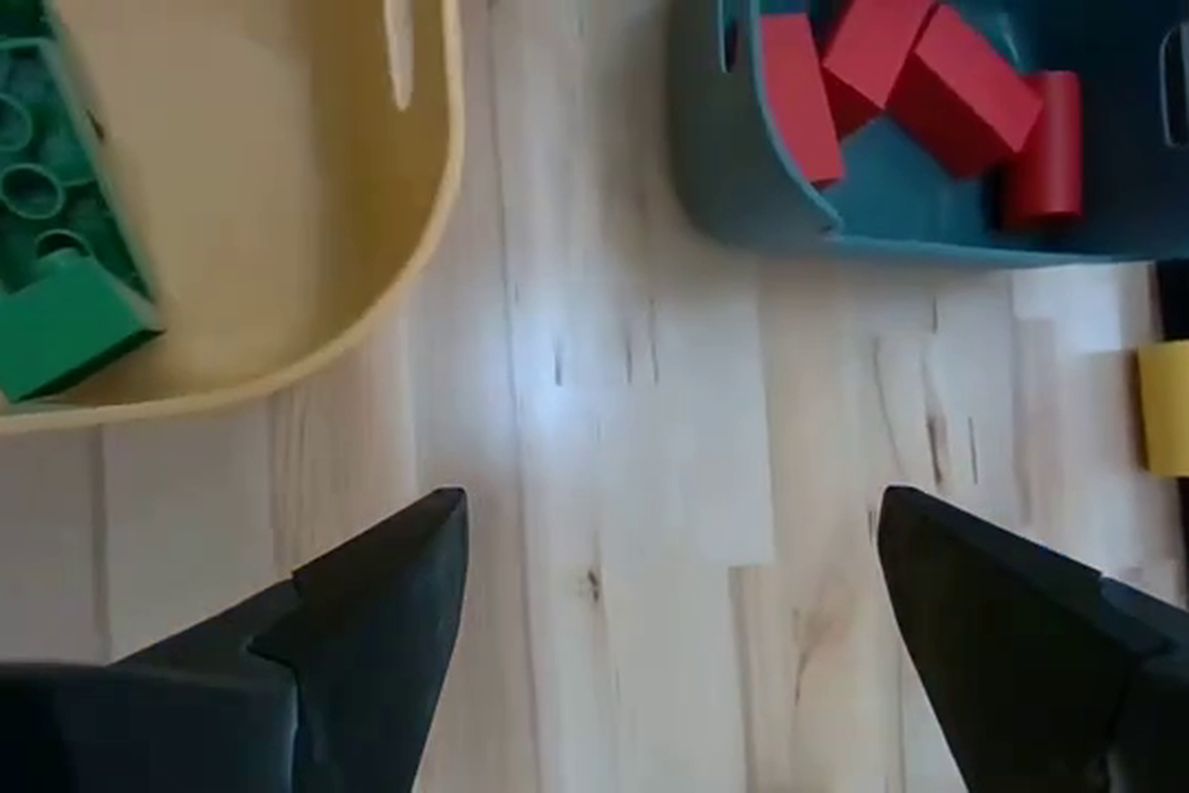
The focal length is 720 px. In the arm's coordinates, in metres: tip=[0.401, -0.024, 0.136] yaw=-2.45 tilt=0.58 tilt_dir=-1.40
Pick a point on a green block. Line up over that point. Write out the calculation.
Green block: at (40, 333)
Where the gripper would land: (503, 511)
Gap right in the picture ≈ -0.115 m
Gap up in the picture ≈ 0.040 m
Picture right, in the arm's axes = (cos(yaw), sin(yaw)) = (cos(-2.45), sin(-2.45)) = (-0.770, -0.638)
Picture up, in the arm's axes = (-sin(yaw), cos(yaw)) = (0.638, -0.770)
Move = gap right × picture right + gap up × picture up = -0.115 × (-0.770, -0.638) + 0.040 × (0.638, -0.770) = (0.114, 0.043) m
Goal = tip + move = (0.401, -0.024) + (0.114, 0.043) = (0.515, 0.019) m
Length of the move = √(0.114² + 0.043²) = 0.122 m
Lined up before the move (within 0.02 m)? 0.122 ≥ 0.02, so no
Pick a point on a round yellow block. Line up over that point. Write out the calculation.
Round yellow block: at (1179, 364)
Where the gripper would land: (503, 511)
Gap right in the picture ≈ 0.303 m
Gap up in the picture ≈ 0.065 m
Picture right, in the arm's axes = (cos(yaw), sin(yaw)) = (cos(-2.45), sin(-2.45)) = (-0.770, -0.638)
Picture up, in the arm's axes = (-sin(yaw), cos(yaw)) = (0.638, -0.770)
Move = gap right × picture right + gap up × picture up = 0.303 × (-0.770, -0.638) + 0.065 × (0.638, -0.770) = (-0.192, -0.243) m
Goal = tip + move = (0.401, -0.024) + (-0.192, -0.243) = (0.209, -0.267) m
Length of the move = √((-0.192)² + (-0.243)²) = 0.310 m
Lined up before the move (within 0.02 m)? 0.310 ≥ 0.02, so no
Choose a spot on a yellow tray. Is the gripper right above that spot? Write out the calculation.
Yellow tray: at (285, 153)
Where the gripper would land: (503, 511)
Gap right in the picture ≈ -0.073 m
Gap up in the picture ≈ 0.111 m
Picture right, in the arm's axes = (cos(yaw), sin(yaw)) = (cos(-2.45), sin(-2.45)) = (-0.770, -0.638)
Picture up, in the arm's axes = (-sin(yaw), cos(yaw)) = (0.638, -0.770)
Move = gap right × picture right + gap up × picture up = -0.073 × (-0.770, -0.638) + 0.111 × (0.638, -0.770) = (0.127, -0.039) m
Goal = tip + move = (0.401, -0.024) + (0.127, -0.039) = (0.528, -0.063) m
Length of the move = √(0.127² + (-0.039)²) = 0.133 m
Lined up (within 0.02 m)? 0.133 ≥ 0.02, so no
